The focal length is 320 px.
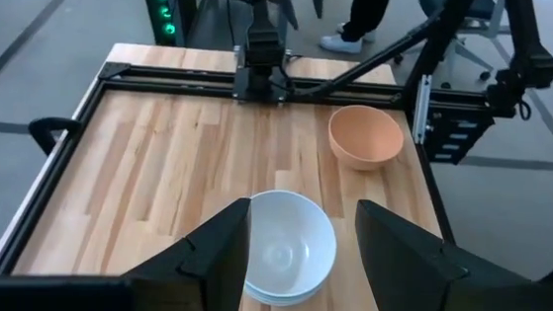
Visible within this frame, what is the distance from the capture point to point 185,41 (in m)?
2.170

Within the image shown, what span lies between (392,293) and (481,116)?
2.920 feet

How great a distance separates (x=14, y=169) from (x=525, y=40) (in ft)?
6.977

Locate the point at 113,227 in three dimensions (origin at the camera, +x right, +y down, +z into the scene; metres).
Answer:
(-0.284, 0.126, 0.556)

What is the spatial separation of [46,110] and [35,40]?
0.790m

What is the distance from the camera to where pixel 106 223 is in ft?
1.832

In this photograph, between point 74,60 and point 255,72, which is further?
point 74,60

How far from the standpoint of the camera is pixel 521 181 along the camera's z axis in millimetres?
1843

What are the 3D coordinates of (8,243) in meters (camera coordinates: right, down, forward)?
(-0.429, 0.141, 0.510)

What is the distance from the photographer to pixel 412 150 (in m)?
0.725

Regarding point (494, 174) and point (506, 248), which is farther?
point (494, 174)

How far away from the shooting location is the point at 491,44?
2.773 metres

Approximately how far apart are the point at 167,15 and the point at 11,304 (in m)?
2.389

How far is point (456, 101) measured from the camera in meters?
0.818

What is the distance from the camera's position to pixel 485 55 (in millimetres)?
2649

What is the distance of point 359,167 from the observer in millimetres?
652

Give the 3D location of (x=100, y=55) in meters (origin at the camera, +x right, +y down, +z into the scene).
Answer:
(-1.244, -0.705, 2.269)

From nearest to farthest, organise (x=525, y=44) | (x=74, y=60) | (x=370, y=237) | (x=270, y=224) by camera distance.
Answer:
(x=370, y=237)
(x=270, y=224)
(x=525, y=44)
(x=74, y=60)

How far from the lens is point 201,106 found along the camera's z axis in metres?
0.760

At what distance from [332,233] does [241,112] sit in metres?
0.415

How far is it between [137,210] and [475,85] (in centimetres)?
263.2

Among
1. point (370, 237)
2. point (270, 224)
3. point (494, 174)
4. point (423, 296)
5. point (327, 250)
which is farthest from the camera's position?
point (494, 174)

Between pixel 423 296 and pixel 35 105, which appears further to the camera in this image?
pixel 35 105
